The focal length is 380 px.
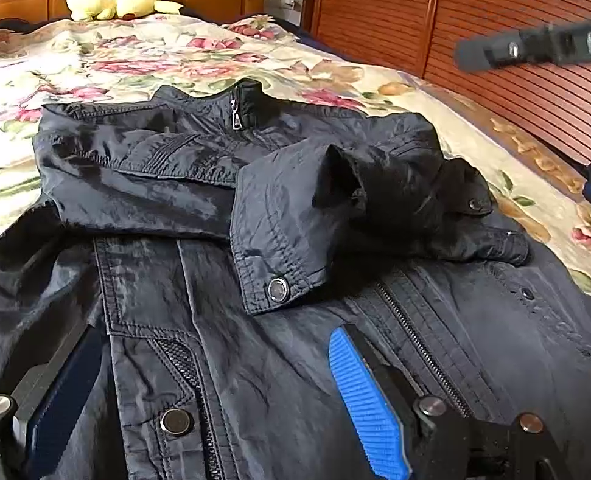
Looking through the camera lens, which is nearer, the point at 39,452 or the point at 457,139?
the point at 39,452

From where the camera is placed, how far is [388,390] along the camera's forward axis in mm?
86

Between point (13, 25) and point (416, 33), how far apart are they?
1.432m

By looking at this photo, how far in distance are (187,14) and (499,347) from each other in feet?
4.875

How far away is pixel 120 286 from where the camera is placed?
0.653 feet

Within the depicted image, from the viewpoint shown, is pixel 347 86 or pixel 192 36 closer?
pixel 347 86

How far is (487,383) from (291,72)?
31.04 inches

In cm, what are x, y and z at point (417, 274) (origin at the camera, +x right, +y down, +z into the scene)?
(9.4, 2.6, 27.4)

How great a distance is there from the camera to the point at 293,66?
2.800ft

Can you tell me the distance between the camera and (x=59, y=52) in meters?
0.808

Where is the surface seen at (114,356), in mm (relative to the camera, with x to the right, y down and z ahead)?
(-87, 58, 163)

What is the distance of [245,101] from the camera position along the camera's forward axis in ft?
1.505

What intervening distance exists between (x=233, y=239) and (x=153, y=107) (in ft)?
0.958

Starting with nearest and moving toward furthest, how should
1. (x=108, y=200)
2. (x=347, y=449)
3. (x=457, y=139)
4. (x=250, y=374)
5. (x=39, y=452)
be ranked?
(x=39, y=452)
(x=347, y=449)
(x=250, y=374)
(x=108, y=200)
(x=457, y=139)

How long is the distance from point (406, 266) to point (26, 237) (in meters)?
0.271

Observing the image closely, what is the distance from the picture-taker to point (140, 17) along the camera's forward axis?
1136 millimetres

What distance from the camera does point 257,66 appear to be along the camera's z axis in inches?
32.49

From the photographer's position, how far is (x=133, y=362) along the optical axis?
16.4 centimetres

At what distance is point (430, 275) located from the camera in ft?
0.904

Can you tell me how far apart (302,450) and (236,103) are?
414mm

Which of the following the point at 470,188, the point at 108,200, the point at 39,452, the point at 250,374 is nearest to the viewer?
the point at 39,452

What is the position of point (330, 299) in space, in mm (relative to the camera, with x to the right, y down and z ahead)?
(23, 36, 233)
